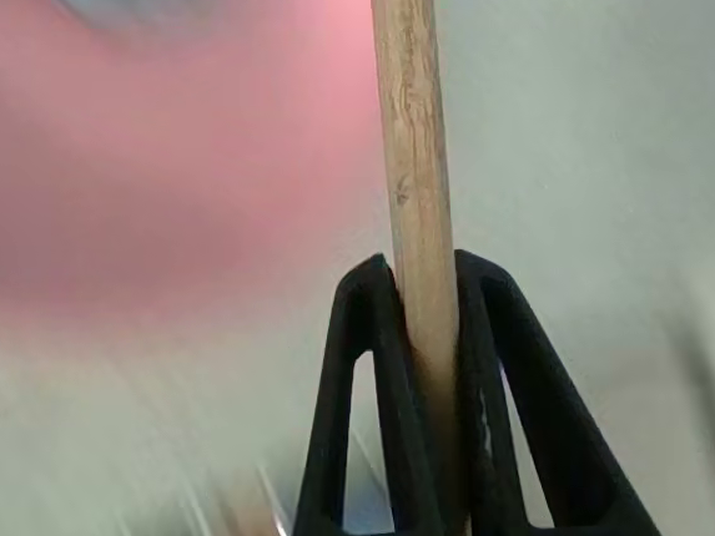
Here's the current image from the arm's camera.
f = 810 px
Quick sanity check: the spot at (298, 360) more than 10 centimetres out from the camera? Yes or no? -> yes
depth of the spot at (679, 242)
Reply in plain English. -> The spot at (679, 242) appears at a camera distance of 38.9 centimetres.
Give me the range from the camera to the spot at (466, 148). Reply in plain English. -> The camera sees the spot at (466, 148) at a depth of 31.6 centimetres.
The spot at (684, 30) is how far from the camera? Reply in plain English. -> The z-distance from the camera to the spot at (684, 30) is 42.1 centimetres.
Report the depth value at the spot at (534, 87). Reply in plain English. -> The spot at (534, 87) is at a depth of 34.6 centimetres.
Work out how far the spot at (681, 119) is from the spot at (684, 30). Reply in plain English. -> The spot at (684, 30) lies at a distance from the spot at (681, 119) of about 5.0 centimetres.
